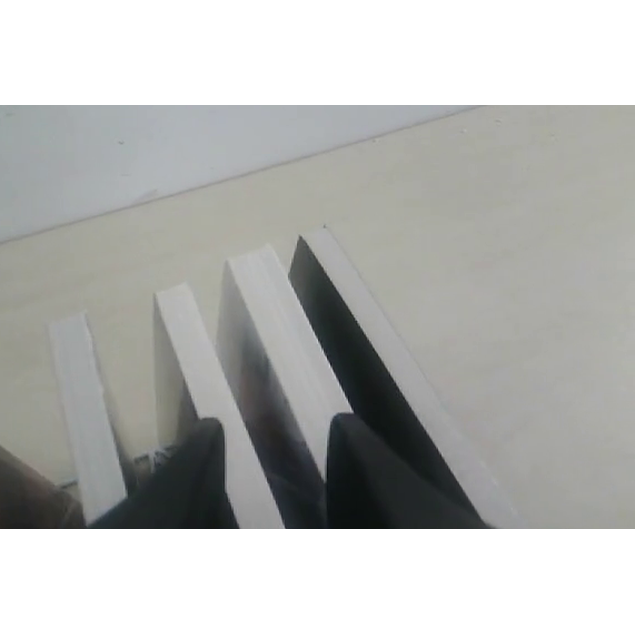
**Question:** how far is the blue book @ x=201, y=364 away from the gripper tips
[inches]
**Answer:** 2.4

